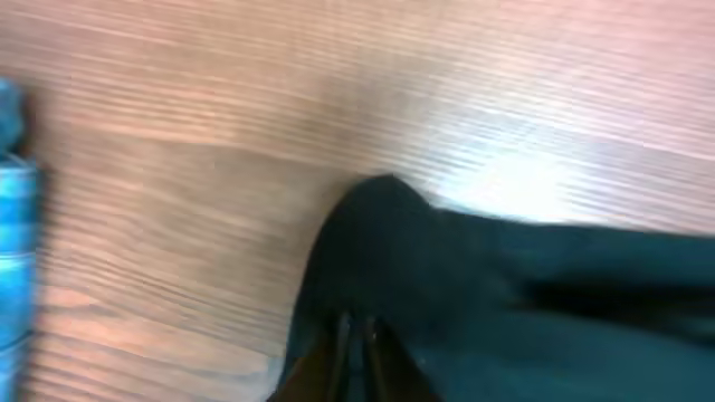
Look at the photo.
**Question:** Looking at this photo, what's the depth of the surface at [457, 60]?
A. 0.48 m B. 0.84 m C. 0.16 m D. 0.28 m
**Answer:** C

**Question:** Looking at this photo, what's the depth of the surface at [610, 38]?
A. 0.33 m B. 0.16 m
**Answer:** B

**Question:** Looking at this photo, what's the depth of the surface at [654, 26]?
A. 0.09 m B. 0.16 m C. 0.49 m D. 0.28 m
**Answer:** B

**Question:** Looking at this photo, what's the depth of the surface at [267, 316]?
A. 0.10 m B. 0.17 m
**Answer:** B

